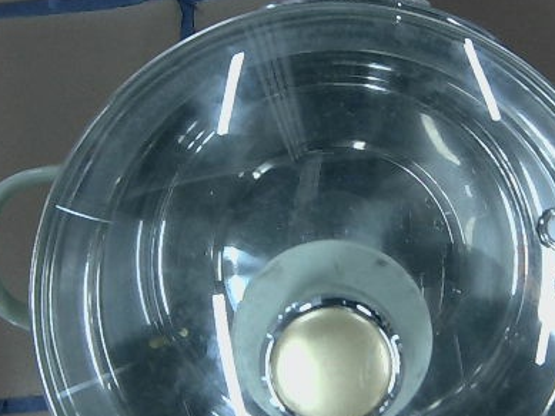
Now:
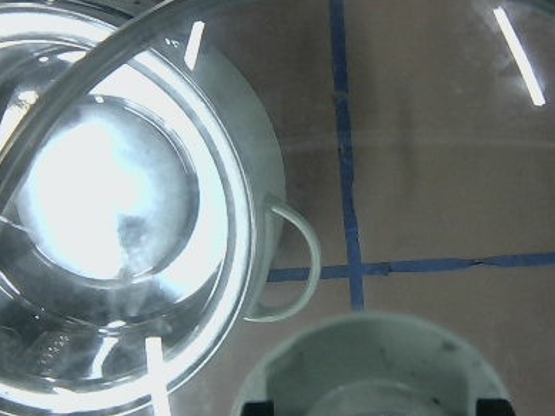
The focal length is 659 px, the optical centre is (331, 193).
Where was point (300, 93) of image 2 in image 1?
out of view
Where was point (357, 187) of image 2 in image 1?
out of view
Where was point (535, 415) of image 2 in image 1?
out of view
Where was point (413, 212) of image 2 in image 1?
out of view
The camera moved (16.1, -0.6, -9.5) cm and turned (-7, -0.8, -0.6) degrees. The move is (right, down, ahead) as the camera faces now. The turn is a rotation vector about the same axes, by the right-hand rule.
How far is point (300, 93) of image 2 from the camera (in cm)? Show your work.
In image 1: out of view, so can't triangulate
Estimated depth ≈ 45.1 cm
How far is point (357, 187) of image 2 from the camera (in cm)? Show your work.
In image 1: out of view, so can't triangulate
Estimated depth ≈ 48.2 cm
